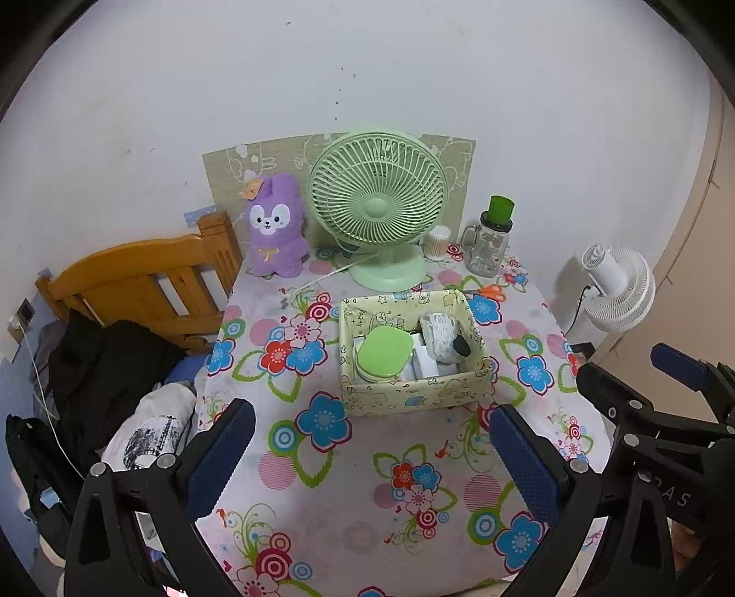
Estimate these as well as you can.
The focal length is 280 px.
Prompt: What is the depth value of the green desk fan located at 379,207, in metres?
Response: Maybe 0.387 metres.

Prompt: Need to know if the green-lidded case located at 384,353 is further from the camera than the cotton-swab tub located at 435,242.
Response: No.

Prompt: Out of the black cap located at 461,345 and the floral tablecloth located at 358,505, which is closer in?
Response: The floral tablecloth sits closer.

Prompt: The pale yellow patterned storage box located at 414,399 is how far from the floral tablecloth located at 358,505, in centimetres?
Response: My estimate is 16.5 centimetres.

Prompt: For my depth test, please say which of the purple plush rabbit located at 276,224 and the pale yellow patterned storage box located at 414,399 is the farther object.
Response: The purple plush rabbit is the more distant one.

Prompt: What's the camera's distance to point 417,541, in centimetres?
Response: Point 417,541 sits about 27.9 centimetres away.

